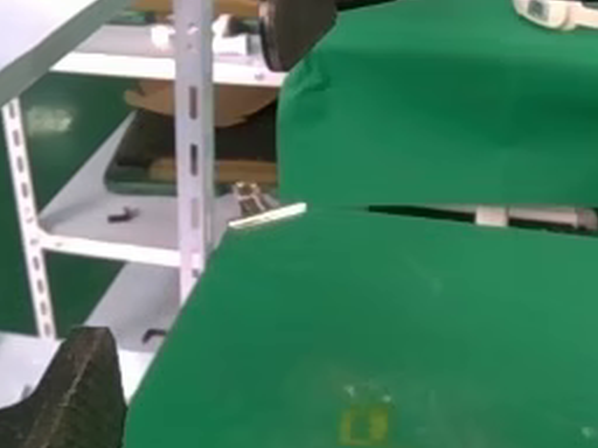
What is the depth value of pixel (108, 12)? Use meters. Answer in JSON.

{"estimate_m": 0.603}

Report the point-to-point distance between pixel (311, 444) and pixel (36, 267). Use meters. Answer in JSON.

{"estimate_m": 1.288}

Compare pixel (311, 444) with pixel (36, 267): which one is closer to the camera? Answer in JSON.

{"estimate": "pixel (311, 444)"}

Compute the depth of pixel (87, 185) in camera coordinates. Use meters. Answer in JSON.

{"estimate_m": 1.967}

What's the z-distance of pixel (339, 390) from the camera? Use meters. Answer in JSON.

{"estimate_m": 0.711}

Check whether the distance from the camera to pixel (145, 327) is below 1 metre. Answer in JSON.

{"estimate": false}

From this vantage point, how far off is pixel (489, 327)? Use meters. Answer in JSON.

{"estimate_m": 0.777}

